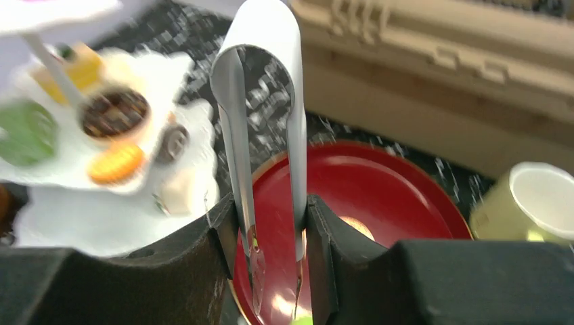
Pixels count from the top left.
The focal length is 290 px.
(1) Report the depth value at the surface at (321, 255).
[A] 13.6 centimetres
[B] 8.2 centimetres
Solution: [B] 8.2 centimetres
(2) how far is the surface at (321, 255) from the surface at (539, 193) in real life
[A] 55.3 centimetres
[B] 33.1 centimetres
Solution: [B] 33.1 centimetres
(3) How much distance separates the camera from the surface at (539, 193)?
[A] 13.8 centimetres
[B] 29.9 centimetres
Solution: [B] 29.9 centimetres
